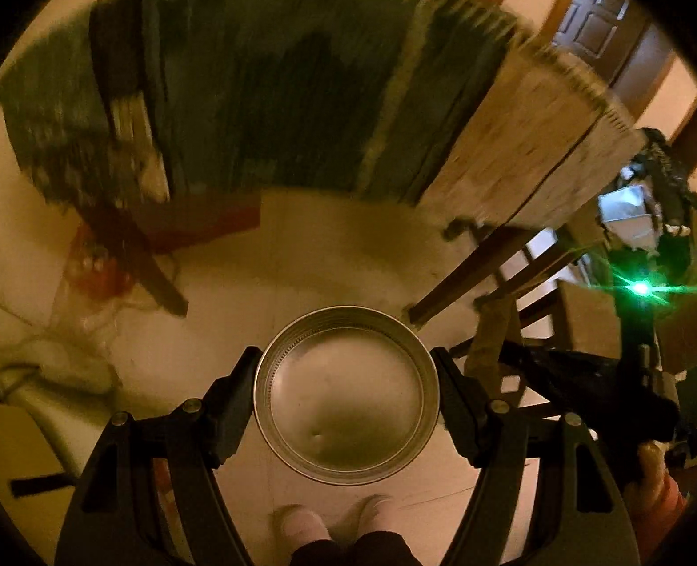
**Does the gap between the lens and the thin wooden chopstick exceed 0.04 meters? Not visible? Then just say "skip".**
skip

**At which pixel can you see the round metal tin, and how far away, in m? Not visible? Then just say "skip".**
column 346, row 395, 0.097 meters

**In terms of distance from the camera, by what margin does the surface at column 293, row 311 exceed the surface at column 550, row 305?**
about 0.276 meters

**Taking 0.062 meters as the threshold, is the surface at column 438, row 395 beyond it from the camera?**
yes

